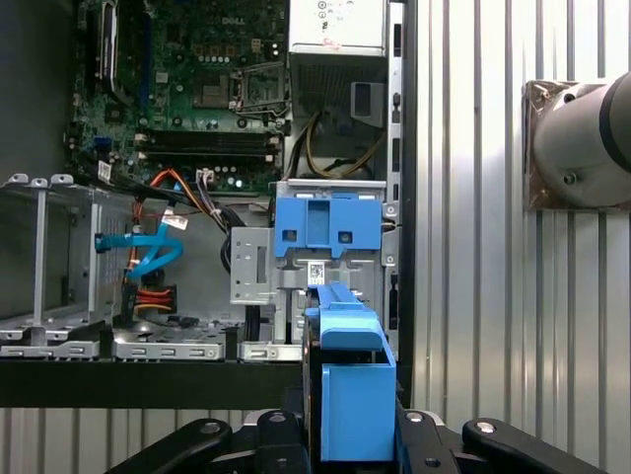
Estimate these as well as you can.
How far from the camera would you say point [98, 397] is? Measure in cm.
28.8 cm.

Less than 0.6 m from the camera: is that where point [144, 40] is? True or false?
True.

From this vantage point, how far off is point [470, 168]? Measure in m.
0.482 m.

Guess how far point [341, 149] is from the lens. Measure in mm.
467 mm.

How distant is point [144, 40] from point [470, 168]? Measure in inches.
16.2 in.

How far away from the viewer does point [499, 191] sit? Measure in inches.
19.0 in.

